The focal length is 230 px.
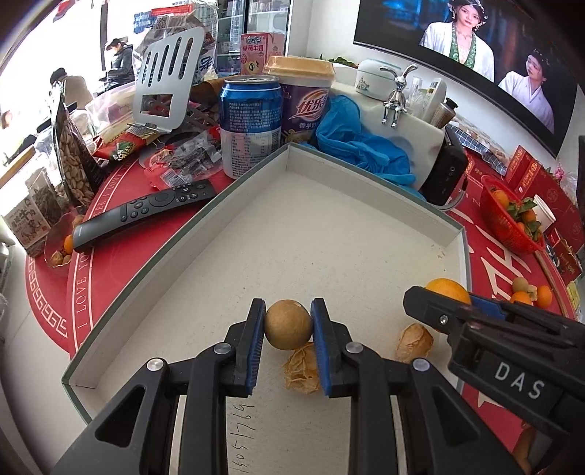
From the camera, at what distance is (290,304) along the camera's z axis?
10.8cm

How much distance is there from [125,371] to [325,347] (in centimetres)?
13.3

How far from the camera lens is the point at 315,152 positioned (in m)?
0.216

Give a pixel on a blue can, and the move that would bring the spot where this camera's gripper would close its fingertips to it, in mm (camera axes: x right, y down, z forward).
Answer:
(251, 124), offset (-33, -150, 52)

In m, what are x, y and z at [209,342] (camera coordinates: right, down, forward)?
(-0.049, 0.059, 0.128)

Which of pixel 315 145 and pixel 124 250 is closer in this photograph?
pixel 124 250

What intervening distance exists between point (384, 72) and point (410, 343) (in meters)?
0.263

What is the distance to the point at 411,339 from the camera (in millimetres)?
119

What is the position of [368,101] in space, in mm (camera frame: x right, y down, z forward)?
(97, -177, 213)

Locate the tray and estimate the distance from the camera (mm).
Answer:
(366, 190), 215 mm

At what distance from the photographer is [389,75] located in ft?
0.566

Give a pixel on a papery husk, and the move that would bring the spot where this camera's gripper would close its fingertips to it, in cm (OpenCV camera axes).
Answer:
[302,369], offset (0.8, 2.6, -2.8)

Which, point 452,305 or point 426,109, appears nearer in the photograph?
point 452,305

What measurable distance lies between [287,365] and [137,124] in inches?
14.15

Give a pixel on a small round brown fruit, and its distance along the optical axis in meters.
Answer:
(288, 324), 0.099 meters

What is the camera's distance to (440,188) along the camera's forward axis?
23.0 centimetres

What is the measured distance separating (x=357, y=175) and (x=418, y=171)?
0.099 meters

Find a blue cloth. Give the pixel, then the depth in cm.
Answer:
(362,146), 21.6 cm

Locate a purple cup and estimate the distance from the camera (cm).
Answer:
(304,99), 19.8 cm

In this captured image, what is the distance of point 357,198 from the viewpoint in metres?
0.227

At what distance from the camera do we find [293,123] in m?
0.224

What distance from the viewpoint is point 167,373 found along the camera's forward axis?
63mm

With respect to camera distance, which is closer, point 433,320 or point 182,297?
point 433,320
